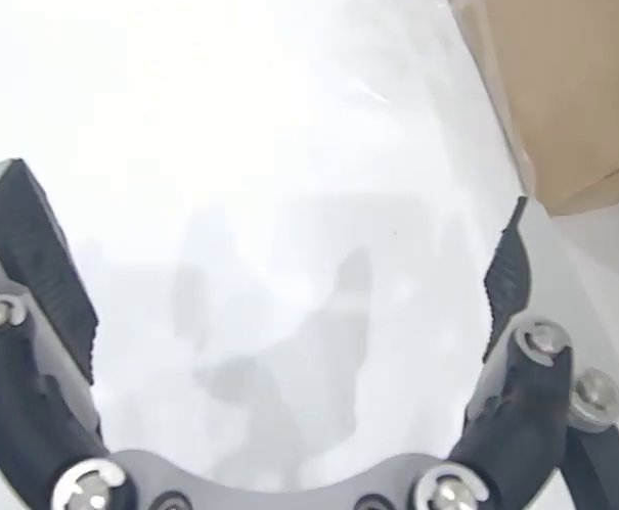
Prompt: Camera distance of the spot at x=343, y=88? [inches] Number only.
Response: 9.4

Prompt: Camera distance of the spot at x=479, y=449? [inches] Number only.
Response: 2.8

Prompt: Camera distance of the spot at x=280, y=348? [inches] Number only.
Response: 8.4

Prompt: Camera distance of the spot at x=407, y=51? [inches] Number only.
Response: 9.7

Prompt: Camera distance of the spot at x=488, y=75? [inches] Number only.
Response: 9.3

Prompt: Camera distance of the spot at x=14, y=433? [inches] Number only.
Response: 2.5

